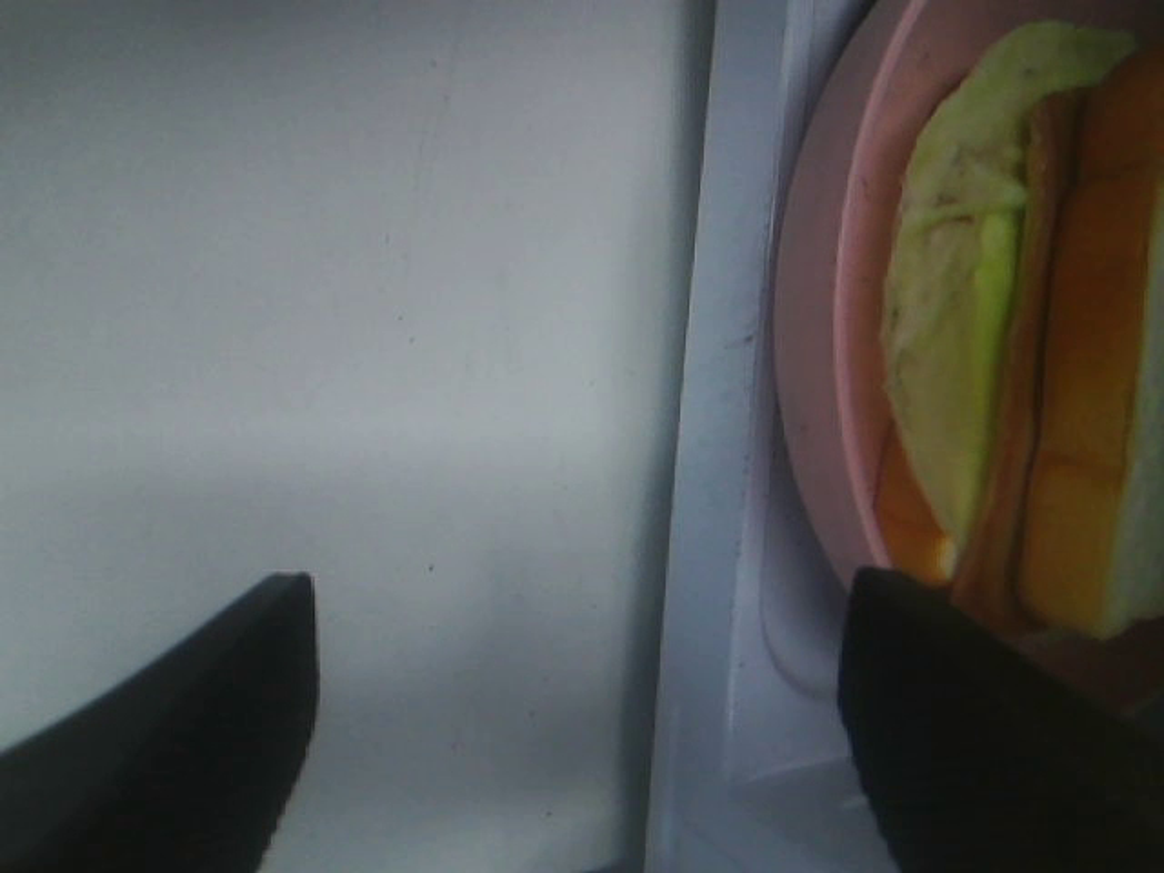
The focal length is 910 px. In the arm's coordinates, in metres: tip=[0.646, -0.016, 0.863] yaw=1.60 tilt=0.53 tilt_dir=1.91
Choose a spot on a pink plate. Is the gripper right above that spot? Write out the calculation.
Pink plate: at (886, 55)
Spot straight below the gripper: (339, 445)
Offset right in the picture ≈ 0.091 m
Offset up in the picture ≈ 0.085 m
Picture right, in the arm's axes = (cos(yaw), sin(yaw)) = (cos(1.60), sin(1.60)) = (-0.029, 1.000)
Picture up, in the arm's axes = (-sin(yaw), cos(yaw)) = (-1.000, -0.029)
Move = offset right * picture right + offset up * picture up = 0.091 * (-0.029, 1.000) + 0.085 * (-1.000, -0.029) = (-0.088, 0.089) m
Target = tip + move = (0.646, -0.016) + (-0.088, 0.089) = (0.558, 0.073) m
Length of the move = sqrt((-0.088)^2 + 0.089^2) = 0.125 m
Lined up (within 0.02 m)? 0.125 >= 0.02, so no
